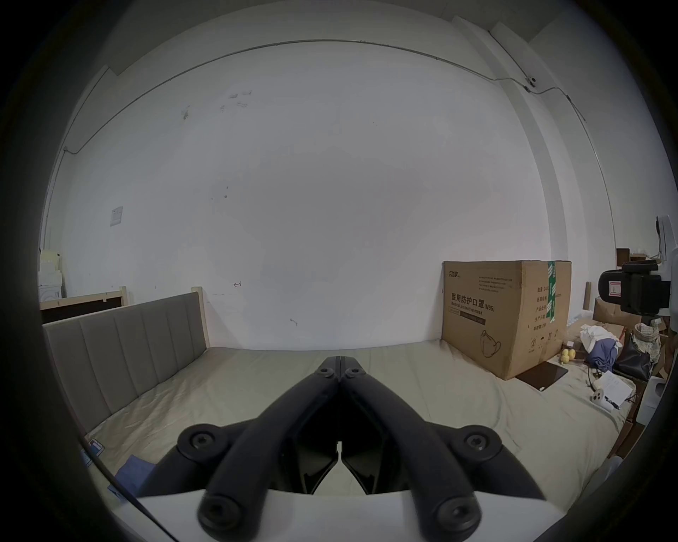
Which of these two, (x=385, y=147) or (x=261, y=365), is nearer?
(x=261, y=365)

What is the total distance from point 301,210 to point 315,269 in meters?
0.346

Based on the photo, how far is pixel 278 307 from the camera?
43.44 inches

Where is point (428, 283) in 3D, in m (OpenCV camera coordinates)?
(0.550, 0.071, 1.157)

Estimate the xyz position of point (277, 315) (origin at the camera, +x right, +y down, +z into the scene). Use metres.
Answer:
(-0.360, 0.252, 1.104)

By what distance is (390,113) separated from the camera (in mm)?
1109

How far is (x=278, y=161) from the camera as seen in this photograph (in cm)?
107.6

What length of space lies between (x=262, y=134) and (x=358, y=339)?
1.457 meters

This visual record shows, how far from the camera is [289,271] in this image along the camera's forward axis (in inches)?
43.37

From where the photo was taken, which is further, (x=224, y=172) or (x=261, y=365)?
(x=224, y=172)

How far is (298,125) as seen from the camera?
107.5 centimetres

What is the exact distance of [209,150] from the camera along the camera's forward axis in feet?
3.404

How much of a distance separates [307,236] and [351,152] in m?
0.601

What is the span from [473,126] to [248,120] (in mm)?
1807

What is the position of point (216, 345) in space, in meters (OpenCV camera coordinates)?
(-0.788, 0.479, 1.079)

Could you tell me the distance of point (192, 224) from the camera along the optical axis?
3.445 feet

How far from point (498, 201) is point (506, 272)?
3.150ft

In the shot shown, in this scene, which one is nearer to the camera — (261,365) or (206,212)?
(261,365)

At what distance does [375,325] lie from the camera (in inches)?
44.86

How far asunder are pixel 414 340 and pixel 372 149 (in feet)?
4.071

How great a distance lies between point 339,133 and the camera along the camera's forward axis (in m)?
1.094

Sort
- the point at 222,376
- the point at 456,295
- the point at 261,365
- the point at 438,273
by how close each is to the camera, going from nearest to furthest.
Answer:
the point at 222,376 → the point at 261,365 → the point at 456,295 → the point at 438,273

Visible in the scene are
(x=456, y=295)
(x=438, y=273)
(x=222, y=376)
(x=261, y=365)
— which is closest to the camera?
(x=222, y=376)
